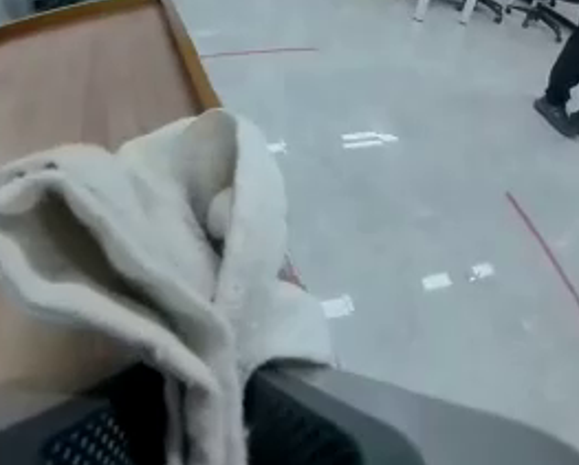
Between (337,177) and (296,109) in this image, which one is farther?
(296,109)

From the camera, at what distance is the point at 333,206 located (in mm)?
1070

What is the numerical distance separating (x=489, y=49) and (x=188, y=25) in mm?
2135

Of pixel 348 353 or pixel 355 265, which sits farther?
pixel 355 265

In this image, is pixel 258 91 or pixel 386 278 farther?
pixel 258 91

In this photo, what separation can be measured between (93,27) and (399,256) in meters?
0.938

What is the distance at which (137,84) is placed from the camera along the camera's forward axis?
0.228m

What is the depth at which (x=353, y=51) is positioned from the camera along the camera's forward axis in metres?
1.752

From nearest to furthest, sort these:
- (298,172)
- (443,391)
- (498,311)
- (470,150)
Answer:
(443,391), (498,311), (298,172), (470,150)

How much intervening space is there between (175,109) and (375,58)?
1849 millimetres

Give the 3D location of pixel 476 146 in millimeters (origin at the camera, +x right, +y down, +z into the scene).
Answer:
(817, -347, 1368)

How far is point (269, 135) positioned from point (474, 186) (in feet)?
2.618

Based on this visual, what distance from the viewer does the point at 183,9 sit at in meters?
1.927

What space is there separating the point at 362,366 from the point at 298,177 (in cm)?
61.9

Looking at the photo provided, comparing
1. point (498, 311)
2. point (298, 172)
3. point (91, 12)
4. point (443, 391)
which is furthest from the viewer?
point (298, 172)

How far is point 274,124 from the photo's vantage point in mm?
1272

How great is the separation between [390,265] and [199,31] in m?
1.698

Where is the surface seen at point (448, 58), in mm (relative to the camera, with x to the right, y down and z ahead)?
(1028, -1040, 1883)

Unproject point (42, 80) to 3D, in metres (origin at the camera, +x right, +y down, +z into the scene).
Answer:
(-0.173, -0.108, 0.180)

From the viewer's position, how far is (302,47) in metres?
1.717

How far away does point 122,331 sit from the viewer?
7.0cm

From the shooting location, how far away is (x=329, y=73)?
61.47 inches

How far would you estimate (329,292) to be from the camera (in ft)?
2.949
